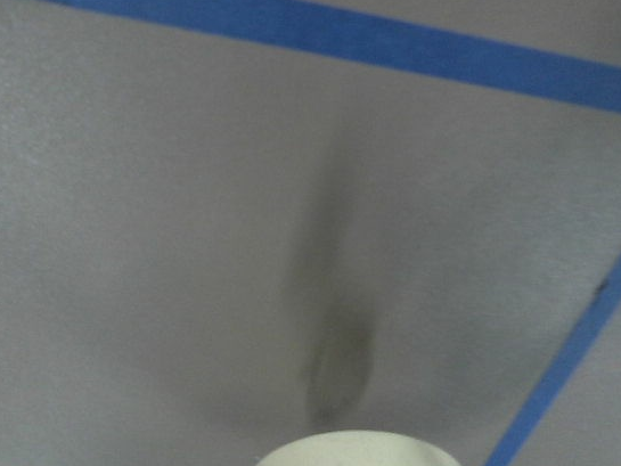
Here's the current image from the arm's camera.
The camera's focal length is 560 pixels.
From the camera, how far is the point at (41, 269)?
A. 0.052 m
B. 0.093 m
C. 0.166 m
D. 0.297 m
C.

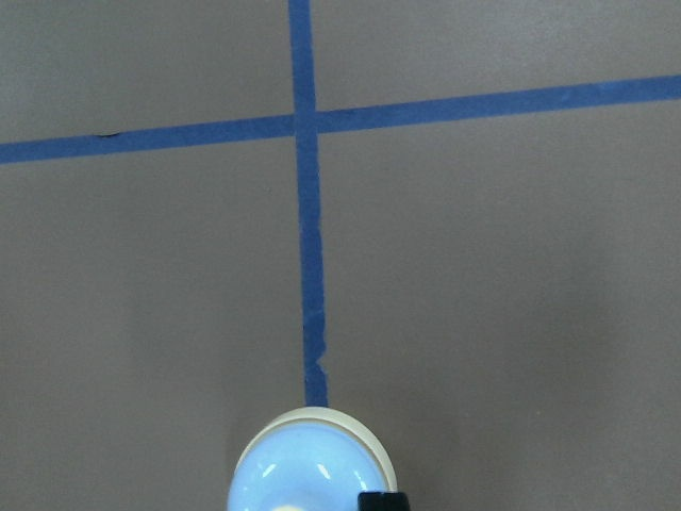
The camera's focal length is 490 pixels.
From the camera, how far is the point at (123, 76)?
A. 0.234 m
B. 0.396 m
A.

